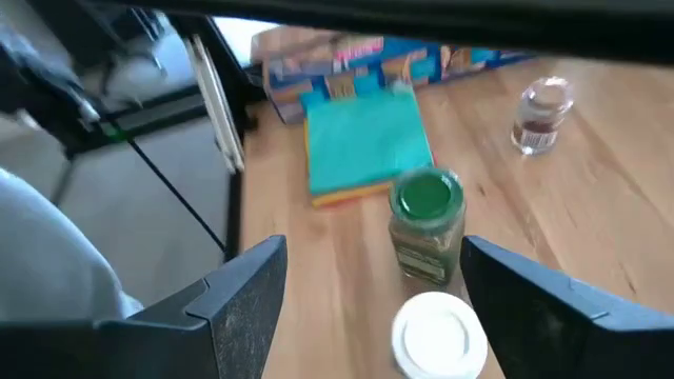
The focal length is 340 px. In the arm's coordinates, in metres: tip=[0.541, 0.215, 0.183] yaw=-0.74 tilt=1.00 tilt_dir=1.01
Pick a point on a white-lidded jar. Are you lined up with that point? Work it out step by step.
White-lidded jar: pixel (437, 334)
Where the gripper would land if lowered straight down: (406, 315)
Error right in the picture ≈ 0.013 m
Error up in the picture ≈ -0.010 m
Picture right, in the arm's axes = (cos(yaw), sin(yaw)) = (cos(-0.74), sin(-0.74)) = (0.738, -0.674)
Picture up, in the arm's axes = (-sin(yaw), cos(yaw)) = (0.674, 0.738)
Move = error right · picture right + error up · picture up = 0.013 · (0.738, -0.674) + (-0.010) · (0.674, 0.738) = (0.003, -0.016) m
Target = tip + move = (0.541, 0.215) + (0.003, -0.016) = (0.544, 0.199) m
Length of the move = √(0.003² + (-0.016)²) = 0.016 m
Lined up (within 0.02 m)? 0.016 < 0.02, so yes
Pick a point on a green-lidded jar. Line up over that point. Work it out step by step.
Green-lidded jar: pixel (427, 224)
Where the gripper would land if lowered straight down: (406, 315)
Error right in the picture ≈ 0.016 m
Error up in the picture ≈ 0.050 m
Picture right, in the arm's axes = (cos(yaw), sin(yaw)) = (cos(-0.74), sin(-0.74)) = (0.738, -0.674)
Picture up, in the arm's axes = (-sin(yaw), cos(yaw)) = (0.674, 0.738)
Move = error right · picture right + error up · picture up = 0.016 · (0.738, -0.674) + 0.050 · (0.674, 0.738) = (0.046, 0.026) m
Target = tip + move = (0.541, 0.215) + (0.046, 0.026) = (0.587, 0.241) m
Length of the move = √(0.046² + 0.026²) = 0.053 m
Lined up already (within 0.02 m)? 0.053 ≥ 0.02, so no
